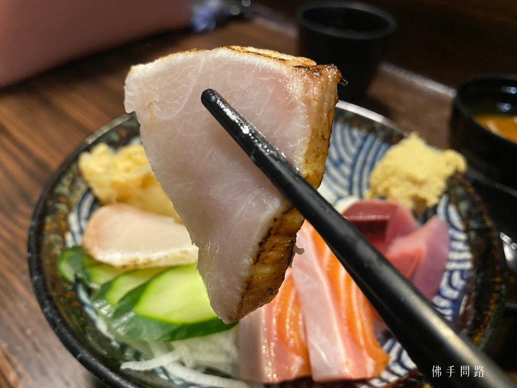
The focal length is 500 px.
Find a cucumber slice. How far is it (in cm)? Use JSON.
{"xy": [168, 308], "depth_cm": 20.5}
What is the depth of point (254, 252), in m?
0.150
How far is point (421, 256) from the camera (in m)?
0.235
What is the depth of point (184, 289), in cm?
21.1
